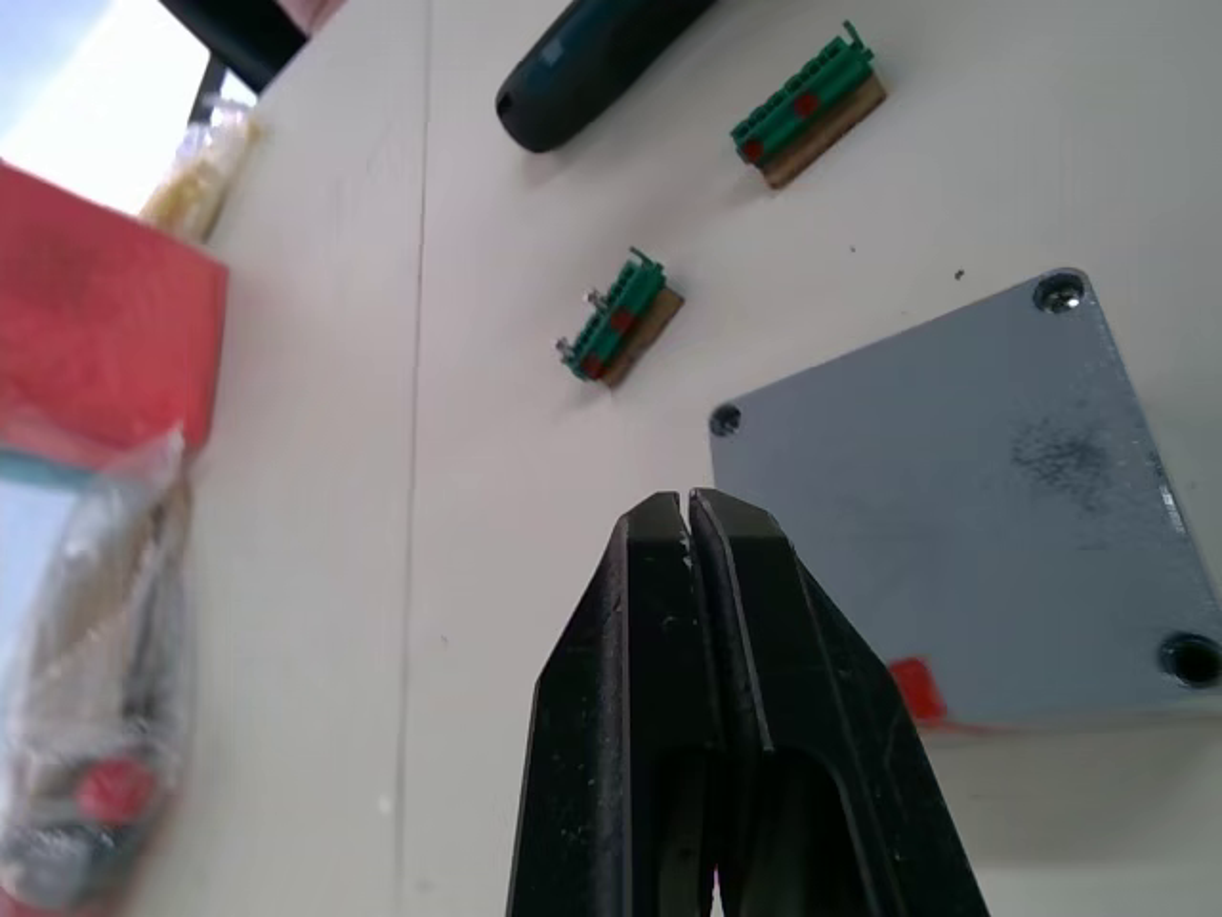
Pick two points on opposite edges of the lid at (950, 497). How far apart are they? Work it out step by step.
Physical size ≈ 6.9 cm
Opposite edges: (886, 339), (1042, 725)
Size in the image = √((1042 − 886)² + (725 − 339)²) = 416 px
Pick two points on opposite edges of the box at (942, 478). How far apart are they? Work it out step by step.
Physical size ≈ 7.0 cm
Opposite edges: (886, 338), (1042, 726)
Size in the image = √((1042 − 886)² + (726 − 338)²) = 418 px
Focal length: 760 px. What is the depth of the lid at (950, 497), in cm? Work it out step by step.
Distance = focal length × physical size / size in the image = 760 × 6.9 / 416 = 12.6 cm
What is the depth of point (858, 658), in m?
0.06
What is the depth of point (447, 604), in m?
0.28
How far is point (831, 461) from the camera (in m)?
0.14
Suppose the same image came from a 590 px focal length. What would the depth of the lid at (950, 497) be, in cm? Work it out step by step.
Distance = focal length × physical size / size in the image = 590 × 6.9 / 416 = 9.8 cm
